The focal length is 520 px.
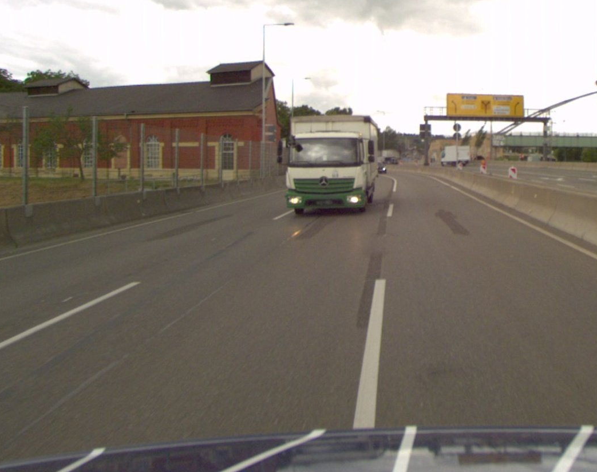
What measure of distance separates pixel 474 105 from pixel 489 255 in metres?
50.1

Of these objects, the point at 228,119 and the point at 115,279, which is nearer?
the point at 115,279

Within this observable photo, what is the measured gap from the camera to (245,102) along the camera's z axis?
38526mm

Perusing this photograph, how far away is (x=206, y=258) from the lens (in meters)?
10.2

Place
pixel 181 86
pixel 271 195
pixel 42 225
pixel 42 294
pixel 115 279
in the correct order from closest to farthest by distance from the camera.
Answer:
1. pixel 42 294
2. pixel 115 279
3. pixel 42 225
4. pixel 271 195
5. pixel 181 86

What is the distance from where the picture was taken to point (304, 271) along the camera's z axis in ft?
27.8

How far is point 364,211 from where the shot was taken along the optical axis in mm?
16369

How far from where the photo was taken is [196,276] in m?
8.67

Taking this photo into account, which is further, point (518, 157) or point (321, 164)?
point (518, 157)

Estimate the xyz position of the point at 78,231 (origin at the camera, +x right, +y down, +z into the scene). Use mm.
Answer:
(-5070, -220, 14110)

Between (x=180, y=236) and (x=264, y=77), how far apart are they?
3363 centimetres

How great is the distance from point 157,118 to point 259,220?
28.1m

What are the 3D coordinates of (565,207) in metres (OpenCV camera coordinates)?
(5.62, -0.54, 10.09)

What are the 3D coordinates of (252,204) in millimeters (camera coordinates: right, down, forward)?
(-1711, -1393, 22985)

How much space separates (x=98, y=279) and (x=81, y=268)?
1.20 meters

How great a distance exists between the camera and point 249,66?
43.7 metres

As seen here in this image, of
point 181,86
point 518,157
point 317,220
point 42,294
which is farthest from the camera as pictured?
point 518,157

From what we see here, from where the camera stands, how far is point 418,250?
31.4ft

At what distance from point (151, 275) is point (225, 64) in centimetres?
4059

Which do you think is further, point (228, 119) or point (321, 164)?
point (228, 119)

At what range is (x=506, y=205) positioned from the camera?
51.2 feet

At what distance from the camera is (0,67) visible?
88.7 metres

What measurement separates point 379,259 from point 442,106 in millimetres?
49861
